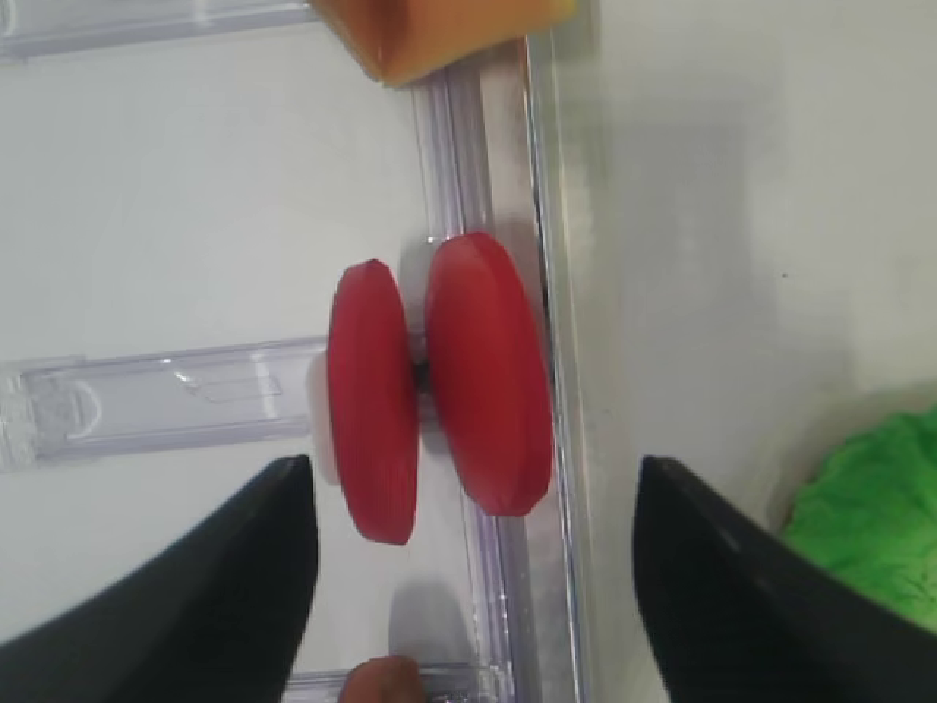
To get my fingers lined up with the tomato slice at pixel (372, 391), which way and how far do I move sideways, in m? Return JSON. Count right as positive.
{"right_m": -0.025}
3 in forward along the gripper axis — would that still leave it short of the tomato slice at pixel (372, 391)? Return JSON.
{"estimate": false}
